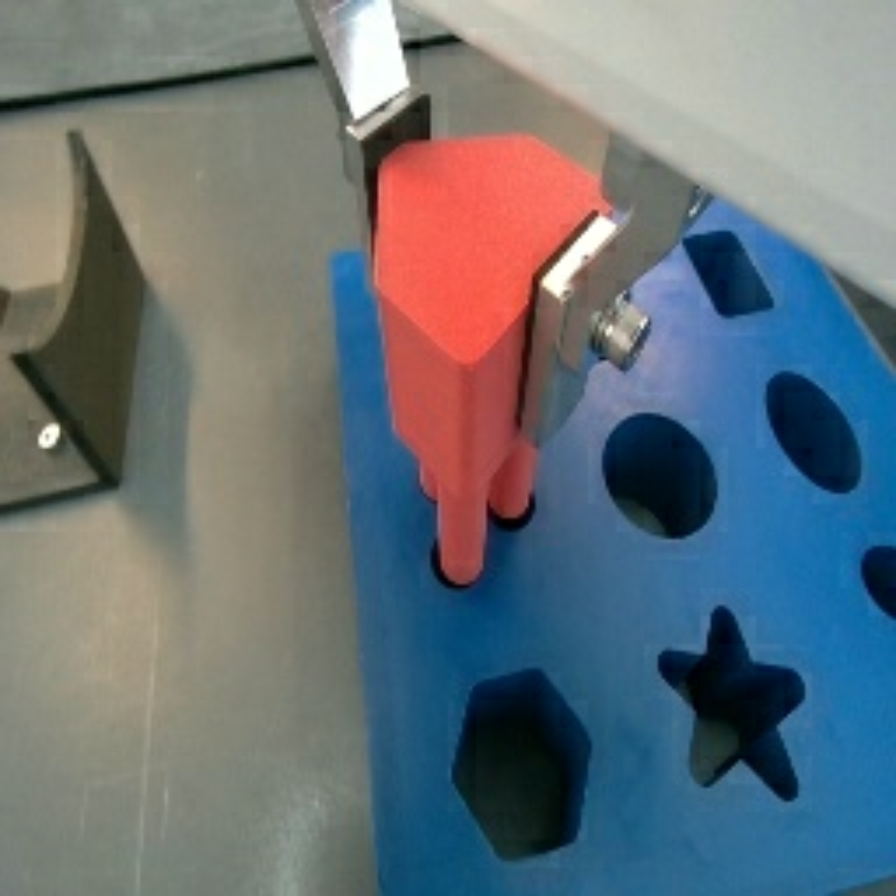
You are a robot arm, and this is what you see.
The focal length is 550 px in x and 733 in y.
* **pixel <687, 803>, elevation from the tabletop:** 4.8 cm
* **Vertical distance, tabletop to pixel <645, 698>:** 4.8 cm
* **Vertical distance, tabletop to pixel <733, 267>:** 3.6 cm
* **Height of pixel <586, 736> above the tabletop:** 4.6 cm
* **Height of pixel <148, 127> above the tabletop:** 0.0 cm
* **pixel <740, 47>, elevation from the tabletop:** 19.4 cm
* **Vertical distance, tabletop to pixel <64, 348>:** 5.5 cm
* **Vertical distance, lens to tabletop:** 22.5 cm
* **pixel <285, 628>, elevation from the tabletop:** 0.0 cm
